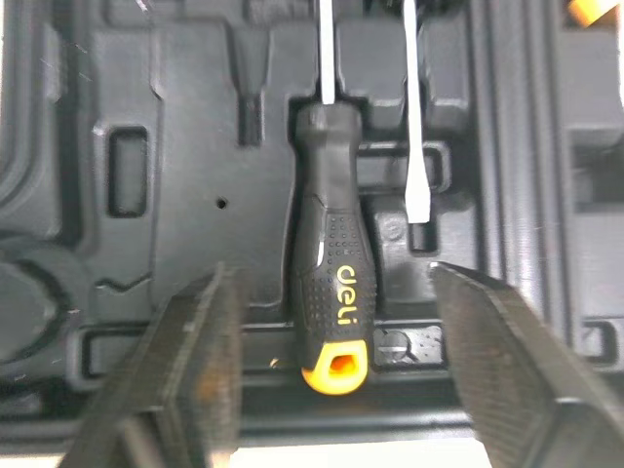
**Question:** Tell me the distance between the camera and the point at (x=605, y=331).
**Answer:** The point at (x=605, y=331) sits about 0.124 metres away.

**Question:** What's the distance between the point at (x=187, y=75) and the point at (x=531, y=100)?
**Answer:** It's about 0.111 metres.

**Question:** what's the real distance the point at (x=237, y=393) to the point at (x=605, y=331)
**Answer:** I get 0.119 metres.

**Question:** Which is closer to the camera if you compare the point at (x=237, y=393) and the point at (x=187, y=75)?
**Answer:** Pretty sure it's the point at (x=237, y=393).

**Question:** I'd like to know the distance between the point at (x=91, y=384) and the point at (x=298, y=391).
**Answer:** Best guess: 0.065 metres.

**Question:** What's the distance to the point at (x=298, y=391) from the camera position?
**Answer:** 0.114 metres.

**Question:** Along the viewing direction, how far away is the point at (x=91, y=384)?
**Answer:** Roughly 0.119 metres from the viewpoint.

